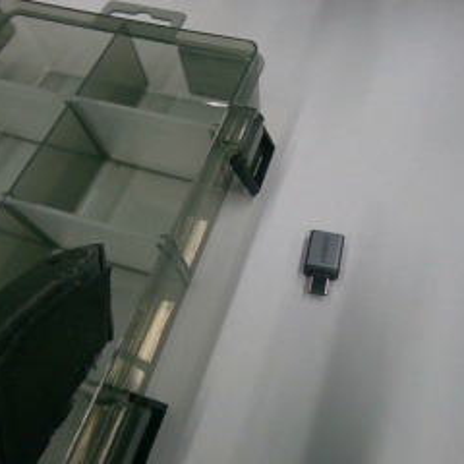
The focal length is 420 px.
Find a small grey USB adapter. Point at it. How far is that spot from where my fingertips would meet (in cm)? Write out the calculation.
Where the fingertips would meet: pixel (312, 260), depth ≈ 11.4 cm
Small grey USB adapter: pixel (325, 242), depth ≈ 17.4 cm
Ahead = object depth - fingertip depth = 17.4 - 11.4 = 6.0 cm
Right of the fingertips ≈ 1.1 cm
Down from the fingertips ≈ -0.3 cm
Straight-line distance = √(ahead² + right² + down²) = √(6.0² + 1.1² + (-0.3)²) = 6.1 cm
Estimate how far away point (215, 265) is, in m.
0.181
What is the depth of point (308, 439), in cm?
15.1
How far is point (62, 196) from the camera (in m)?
0.177
